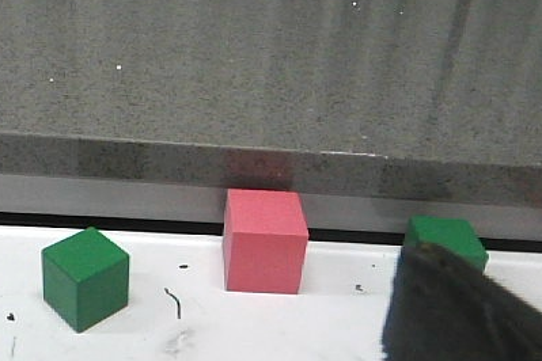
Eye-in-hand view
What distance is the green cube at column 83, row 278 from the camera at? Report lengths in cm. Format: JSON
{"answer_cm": 47.9}

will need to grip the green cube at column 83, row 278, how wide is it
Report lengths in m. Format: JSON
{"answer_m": 0.076}

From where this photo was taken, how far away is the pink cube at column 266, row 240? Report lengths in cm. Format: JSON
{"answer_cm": 52.3}

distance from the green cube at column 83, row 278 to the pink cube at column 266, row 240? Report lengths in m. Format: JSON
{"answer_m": 0.146}

